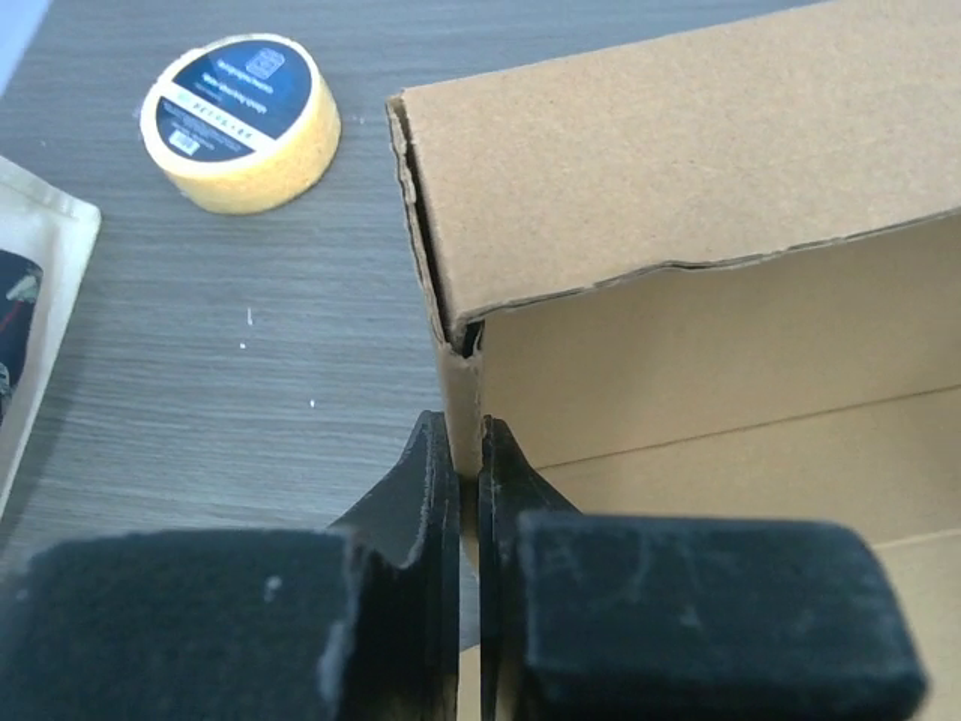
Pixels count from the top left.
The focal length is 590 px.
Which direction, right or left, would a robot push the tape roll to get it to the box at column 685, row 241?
right

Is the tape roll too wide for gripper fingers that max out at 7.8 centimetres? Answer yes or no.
yes

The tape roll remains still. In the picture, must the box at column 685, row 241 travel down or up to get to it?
up

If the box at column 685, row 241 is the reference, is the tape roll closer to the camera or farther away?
farther

